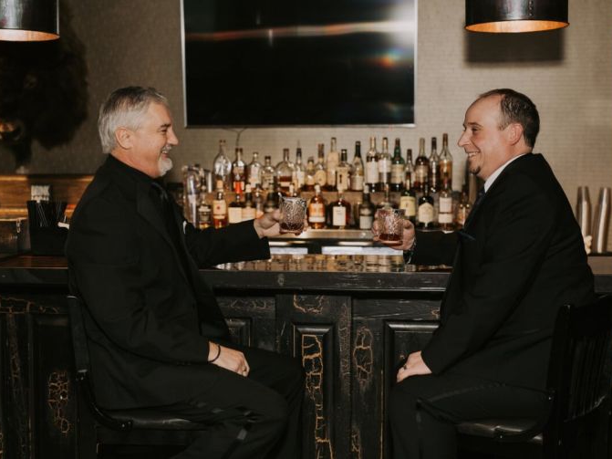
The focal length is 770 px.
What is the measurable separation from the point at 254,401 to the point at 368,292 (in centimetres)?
64

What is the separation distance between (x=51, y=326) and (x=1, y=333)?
0.62ft

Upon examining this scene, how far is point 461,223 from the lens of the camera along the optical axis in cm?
487

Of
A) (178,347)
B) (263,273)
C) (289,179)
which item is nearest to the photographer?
(178,347)

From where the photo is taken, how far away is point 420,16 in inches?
203

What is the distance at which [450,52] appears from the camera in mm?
5164

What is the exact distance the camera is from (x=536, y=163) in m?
2.20

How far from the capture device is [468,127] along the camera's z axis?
236 centimetres

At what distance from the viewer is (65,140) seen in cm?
552

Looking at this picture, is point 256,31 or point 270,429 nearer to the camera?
point 270,429

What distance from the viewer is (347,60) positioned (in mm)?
5264

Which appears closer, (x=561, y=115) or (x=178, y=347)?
(x=178, y=347)

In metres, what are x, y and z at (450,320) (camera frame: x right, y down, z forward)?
(0.38, 0.24, 2.05)

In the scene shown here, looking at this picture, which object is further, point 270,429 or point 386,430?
point 386,430

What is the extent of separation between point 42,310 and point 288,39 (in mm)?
3141

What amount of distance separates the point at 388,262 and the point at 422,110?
2.65 metres

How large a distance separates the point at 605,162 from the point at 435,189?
1.22 metres

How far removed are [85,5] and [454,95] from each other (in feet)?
8.72

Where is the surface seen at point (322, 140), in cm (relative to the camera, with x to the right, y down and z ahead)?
(11, -62, 531)

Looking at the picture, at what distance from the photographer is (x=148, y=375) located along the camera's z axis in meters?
2.05

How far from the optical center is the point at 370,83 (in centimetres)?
525

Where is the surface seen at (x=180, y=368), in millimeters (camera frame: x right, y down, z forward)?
(-338, 372, 2070)

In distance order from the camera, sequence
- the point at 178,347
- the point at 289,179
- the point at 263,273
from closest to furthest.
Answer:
the point at 178,347 < the point at 263,273 < the point at 289,179
